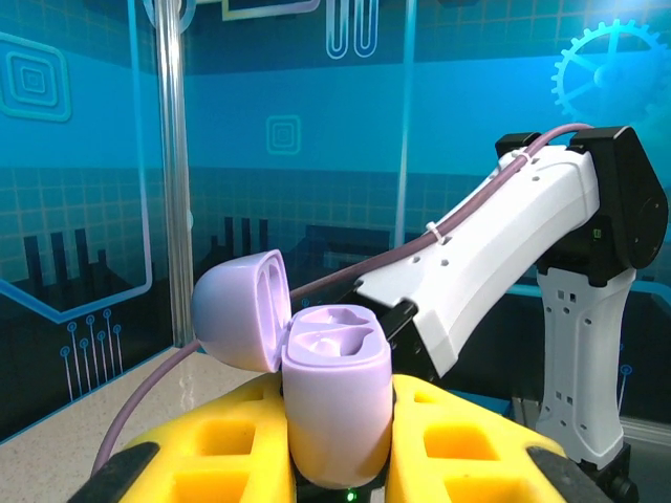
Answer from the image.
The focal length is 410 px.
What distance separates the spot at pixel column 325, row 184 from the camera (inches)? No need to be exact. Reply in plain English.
The distance from the camera to the spot at pixel column 325, row 184 comes out to 32 in.

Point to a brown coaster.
The camera can't see the brown coaster from here.

